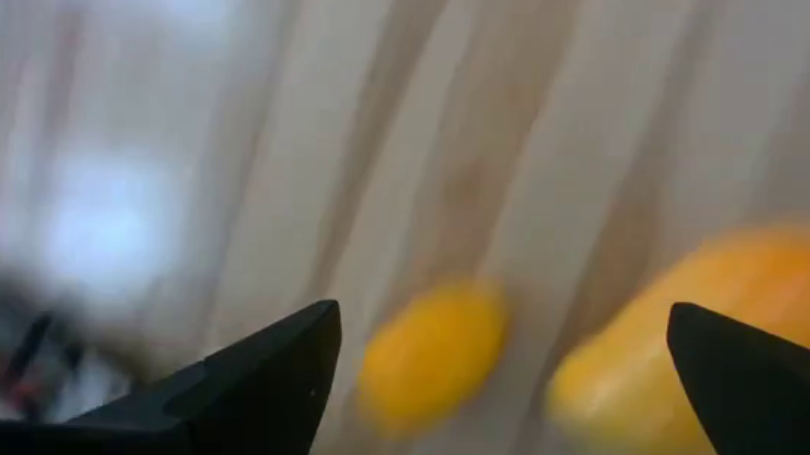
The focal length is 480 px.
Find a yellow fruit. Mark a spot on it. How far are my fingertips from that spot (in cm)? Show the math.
Where the fingertips would meet: pixel (508, 322), depth ~ 11.0 cm
Yellow fruit: pixel (434, 350), depth ~ 23.9 cm
Ahead = object depth - fingertip depth = 23.9 - 11.0 = 12.9 cm
Right of the fingertips ~ -2.4 cm
Down from the fingertips ~ 3.6 cm
Distance = sqrt(ahead**2 + right**2 + down**2) = sqrt(12.9**2 + (-2.4)**2 + 3.6**2) = 13.6 cm
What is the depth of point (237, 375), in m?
0.069
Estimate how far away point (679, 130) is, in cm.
24.5
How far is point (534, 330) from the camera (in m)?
0.269
